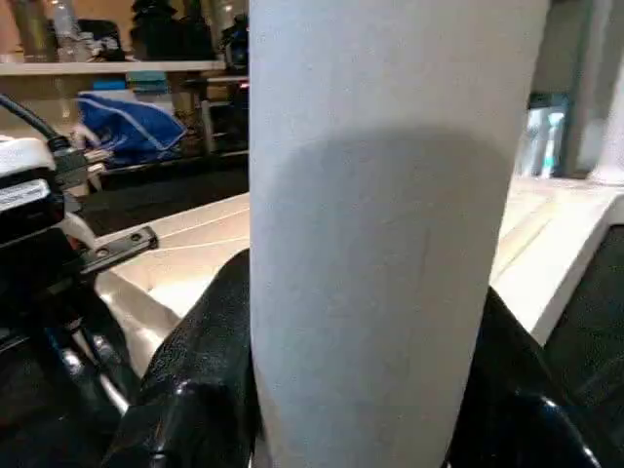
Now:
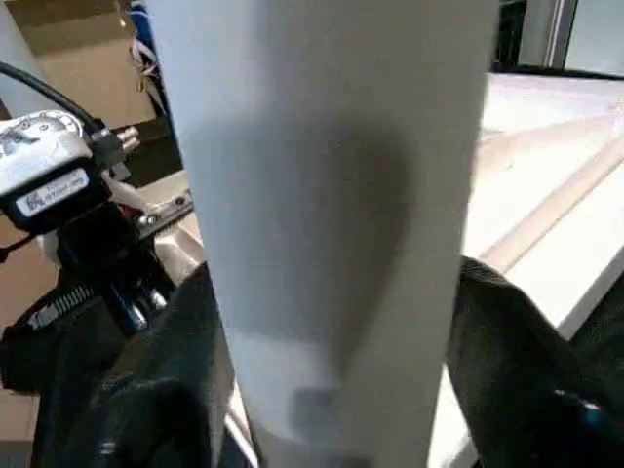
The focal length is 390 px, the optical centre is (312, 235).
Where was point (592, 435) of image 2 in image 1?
on the gripper
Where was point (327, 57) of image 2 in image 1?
out of view
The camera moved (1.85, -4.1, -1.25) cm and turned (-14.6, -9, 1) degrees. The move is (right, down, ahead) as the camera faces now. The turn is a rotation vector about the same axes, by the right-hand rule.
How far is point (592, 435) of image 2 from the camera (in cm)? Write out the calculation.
Same point in image 1: it moves with the camera, so can't triangulate
Depth by eye ~ 5.4 cm
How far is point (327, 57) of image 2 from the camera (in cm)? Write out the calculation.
Same point in image 1: out of view, so can't triangulate
Depth by eye ~ 4.7 cm
